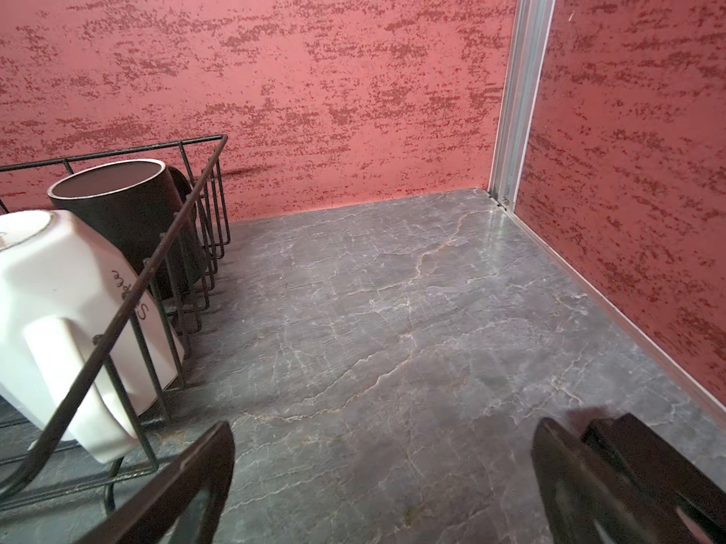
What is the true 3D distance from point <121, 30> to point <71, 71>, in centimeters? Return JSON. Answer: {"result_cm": 7.6}
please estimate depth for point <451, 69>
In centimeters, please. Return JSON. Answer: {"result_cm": 39.7}
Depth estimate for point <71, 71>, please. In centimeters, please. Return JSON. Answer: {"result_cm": 35.4}
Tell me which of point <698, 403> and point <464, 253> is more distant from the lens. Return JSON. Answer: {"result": "point <464, 253>"}
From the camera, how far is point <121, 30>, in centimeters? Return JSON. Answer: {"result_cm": 33.7}
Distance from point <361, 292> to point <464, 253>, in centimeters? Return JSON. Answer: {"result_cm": 12.8}
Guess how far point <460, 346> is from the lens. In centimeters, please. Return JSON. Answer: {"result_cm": 24.8}
